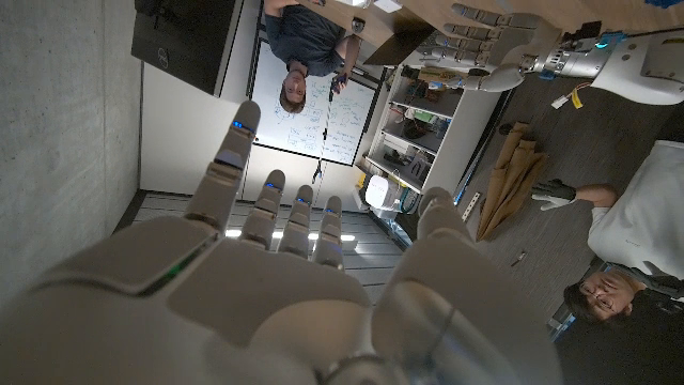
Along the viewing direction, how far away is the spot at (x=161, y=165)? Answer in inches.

Close to 85.1 in.

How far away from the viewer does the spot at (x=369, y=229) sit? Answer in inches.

I'd say 118.2 in.

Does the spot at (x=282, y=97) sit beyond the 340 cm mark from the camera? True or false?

False

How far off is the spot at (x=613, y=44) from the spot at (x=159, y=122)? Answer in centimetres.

~258.9 cm

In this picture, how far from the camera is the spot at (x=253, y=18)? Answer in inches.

76.3 in from the camera.

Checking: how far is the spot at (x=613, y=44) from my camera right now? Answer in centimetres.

It's about 34.2 cm away.

